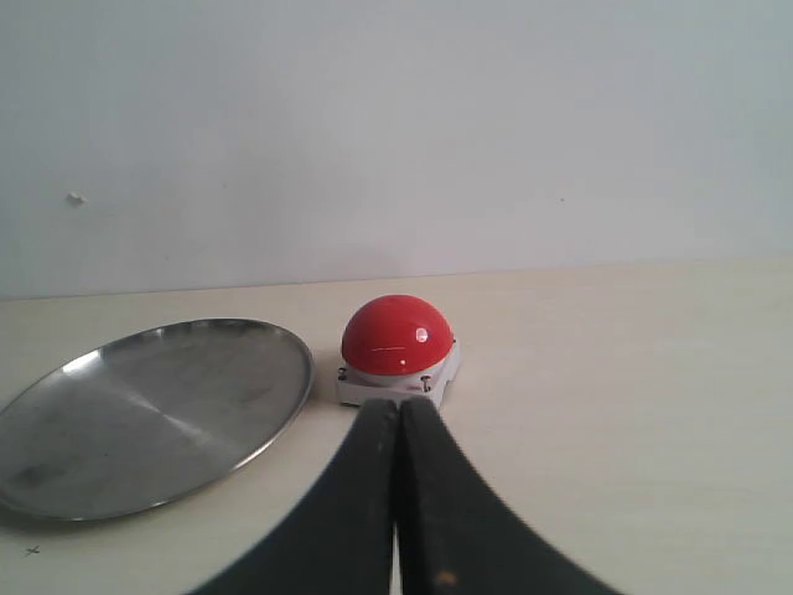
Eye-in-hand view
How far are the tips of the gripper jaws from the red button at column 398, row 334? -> Approximately 34.6cm
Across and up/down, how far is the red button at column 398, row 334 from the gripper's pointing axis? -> Right by 0.6cm, then down by 13.4cm
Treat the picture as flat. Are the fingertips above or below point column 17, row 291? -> Below
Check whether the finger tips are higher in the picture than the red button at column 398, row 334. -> No
